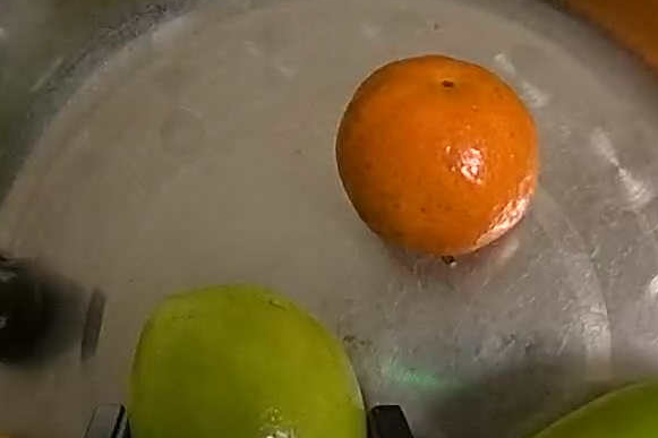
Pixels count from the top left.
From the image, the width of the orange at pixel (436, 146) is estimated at 3.5 cm.
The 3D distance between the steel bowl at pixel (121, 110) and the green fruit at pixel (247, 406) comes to 9.1 cm.
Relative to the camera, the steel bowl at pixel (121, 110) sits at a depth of 16.6 cm.
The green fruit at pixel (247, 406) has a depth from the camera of 10.2 cm.
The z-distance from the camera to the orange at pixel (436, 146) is 11.0 cm.
